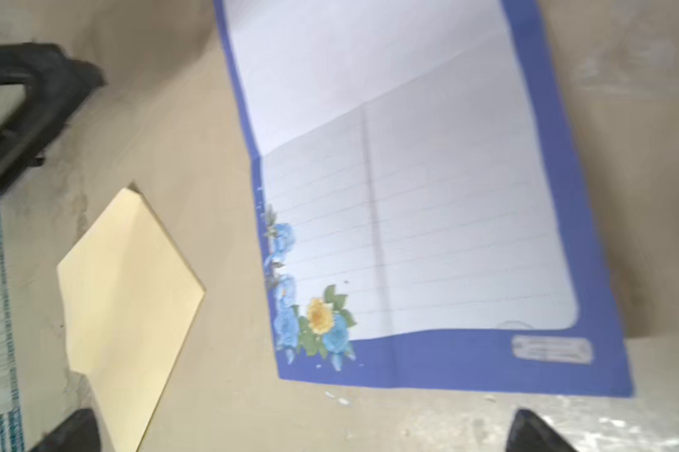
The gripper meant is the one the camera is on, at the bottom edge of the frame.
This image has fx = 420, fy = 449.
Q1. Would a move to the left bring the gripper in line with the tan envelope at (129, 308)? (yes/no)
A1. yes

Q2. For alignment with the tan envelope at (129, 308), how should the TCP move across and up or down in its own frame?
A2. left by 165 mm, down by 169 mm

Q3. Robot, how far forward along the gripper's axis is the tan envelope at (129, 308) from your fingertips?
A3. about 241 mm

